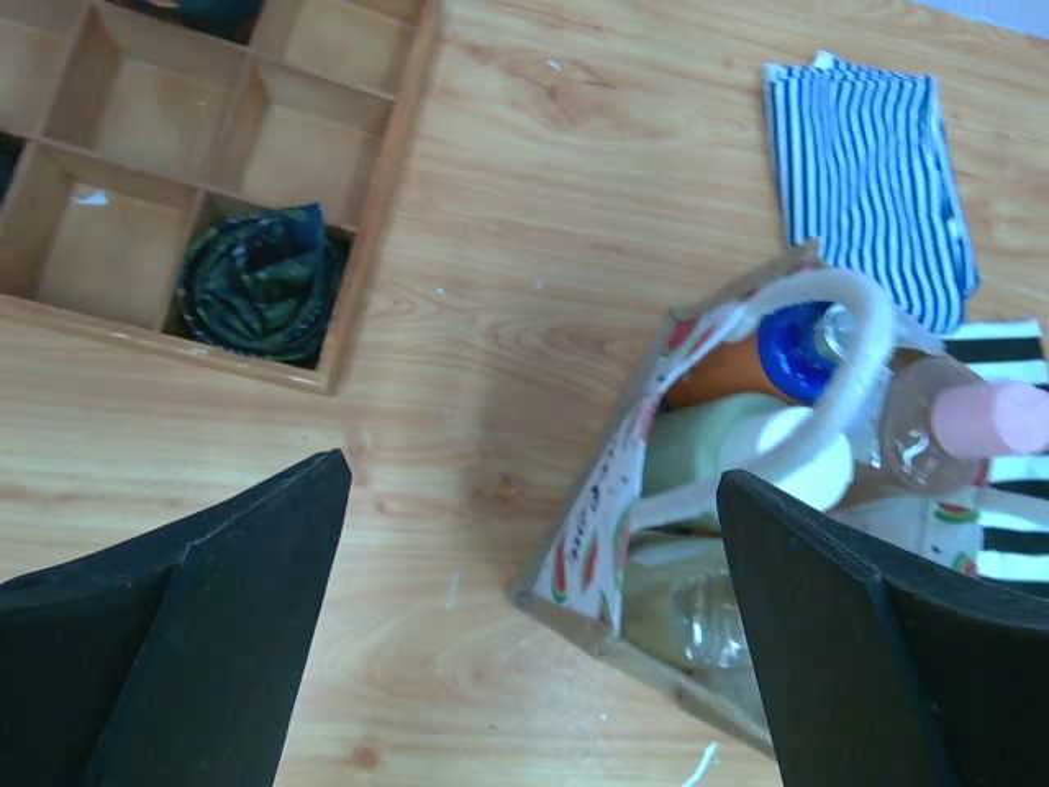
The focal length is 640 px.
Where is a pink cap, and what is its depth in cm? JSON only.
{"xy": [980, 418], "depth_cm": 24.8}
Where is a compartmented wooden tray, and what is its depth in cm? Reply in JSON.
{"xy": [151, 130], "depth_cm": 38.0}
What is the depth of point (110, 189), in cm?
36.6
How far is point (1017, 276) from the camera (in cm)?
51.4
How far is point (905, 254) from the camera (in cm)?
46.5
